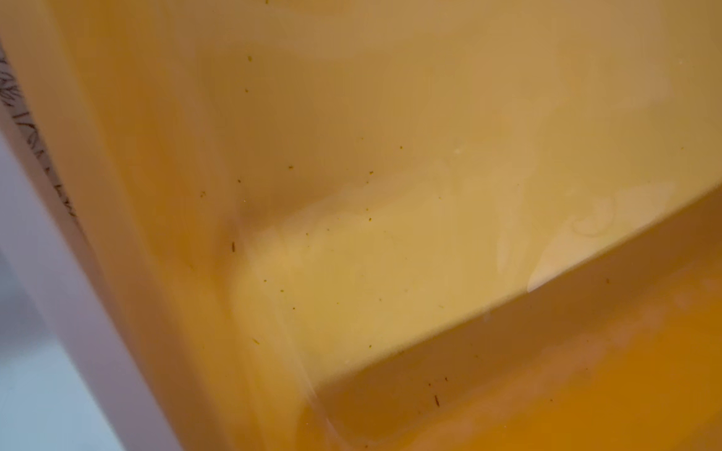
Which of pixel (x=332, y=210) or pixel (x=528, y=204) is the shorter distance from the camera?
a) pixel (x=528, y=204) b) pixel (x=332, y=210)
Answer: b
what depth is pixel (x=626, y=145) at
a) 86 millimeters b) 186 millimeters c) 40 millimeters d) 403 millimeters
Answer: b
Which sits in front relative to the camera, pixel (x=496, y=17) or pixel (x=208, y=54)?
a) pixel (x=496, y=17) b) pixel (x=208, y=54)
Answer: b
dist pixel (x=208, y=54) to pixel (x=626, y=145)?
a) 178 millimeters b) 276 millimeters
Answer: a
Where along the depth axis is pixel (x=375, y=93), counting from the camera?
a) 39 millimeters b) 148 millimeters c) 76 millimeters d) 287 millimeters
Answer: b
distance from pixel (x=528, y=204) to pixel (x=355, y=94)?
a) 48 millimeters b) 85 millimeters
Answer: b
